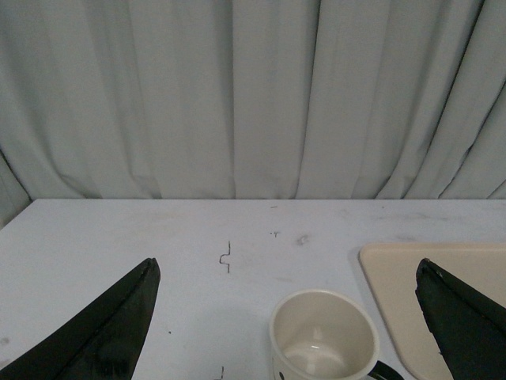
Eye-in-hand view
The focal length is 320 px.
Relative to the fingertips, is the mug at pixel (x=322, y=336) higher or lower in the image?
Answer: In the image, the mug at pixel (x=322, y=336) appears lower than the fingertips.
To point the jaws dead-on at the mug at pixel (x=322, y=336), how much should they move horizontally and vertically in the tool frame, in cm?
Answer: Shift 6.8 centimetres to the right and 23.7 centimetres down.
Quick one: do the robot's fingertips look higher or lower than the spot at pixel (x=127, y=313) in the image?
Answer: In the image, the robot's fingertips appear higher than the spot at pixel (x=127, y=313).
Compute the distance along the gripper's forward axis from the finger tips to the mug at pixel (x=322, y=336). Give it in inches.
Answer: 5.7 inches along the approach axis.
